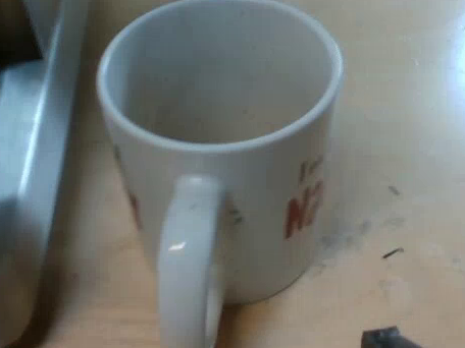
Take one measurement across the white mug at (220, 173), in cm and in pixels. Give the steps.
Physical size ≈ 7.1 cm
Edge pixels: (130, 196), (326, 147)
Size in pixels = √((326 − 130)² + (196 − 147)²) = 202 px
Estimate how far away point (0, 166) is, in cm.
25.3
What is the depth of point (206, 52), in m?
0.248
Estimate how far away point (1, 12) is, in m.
0.275
